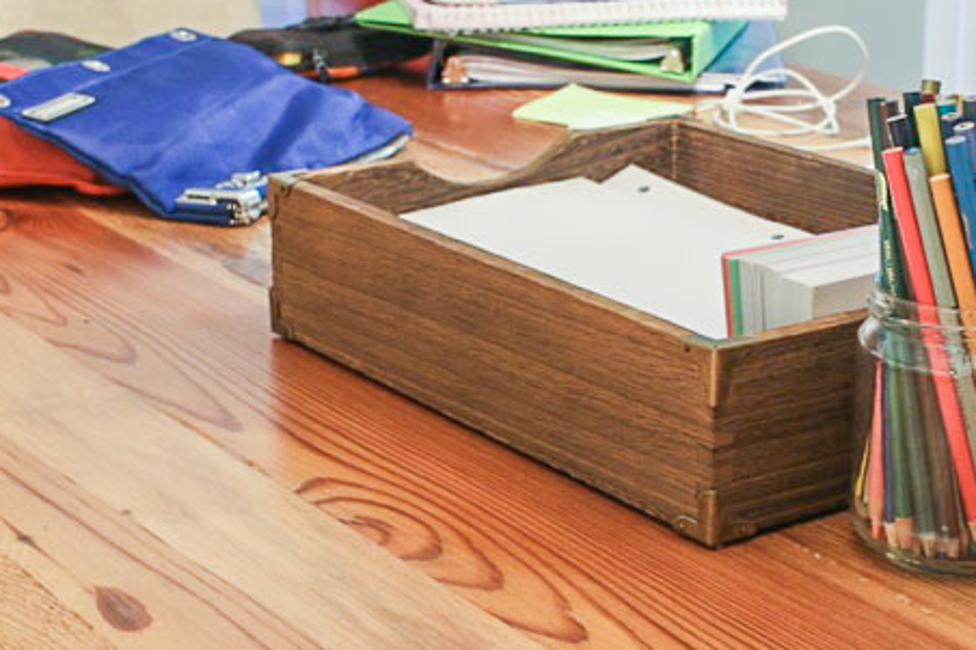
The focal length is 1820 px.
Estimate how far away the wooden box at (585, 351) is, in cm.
86.8
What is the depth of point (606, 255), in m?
1.05
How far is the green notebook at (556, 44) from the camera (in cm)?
176.8
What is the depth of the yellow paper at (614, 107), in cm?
167.1
